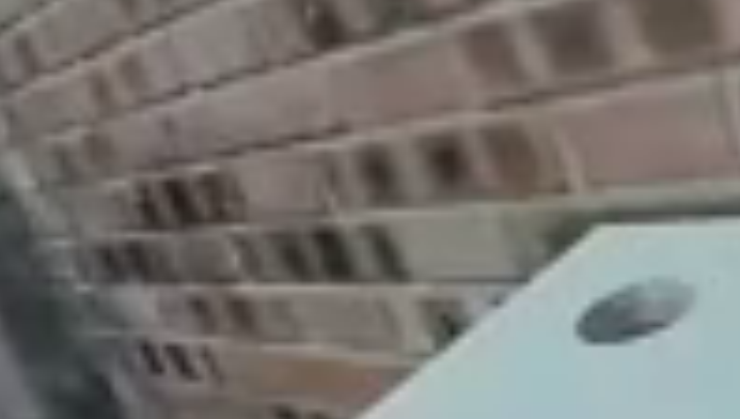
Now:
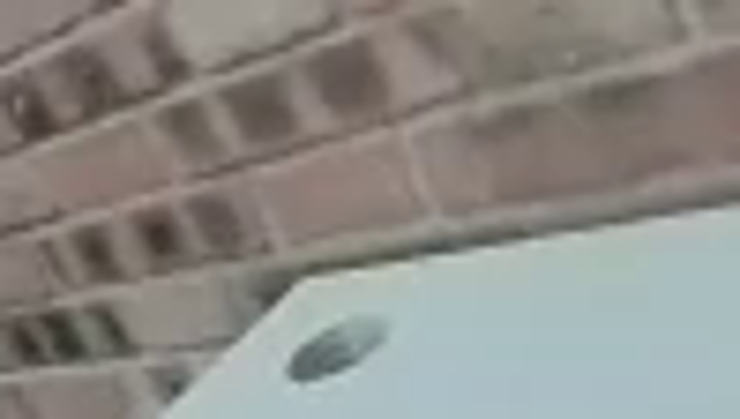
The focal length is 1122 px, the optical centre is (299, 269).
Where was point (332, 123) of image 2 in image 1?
[653, 59]
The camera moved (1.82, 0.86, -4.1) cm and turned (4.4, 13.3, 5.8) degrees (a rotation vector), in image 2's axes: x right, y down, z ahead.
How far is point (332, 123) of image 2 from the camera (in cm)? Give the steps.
In image 1: (653, 59)
Lens distortion: too large to triangulate
Depth by eye ≈ 62.5 cm
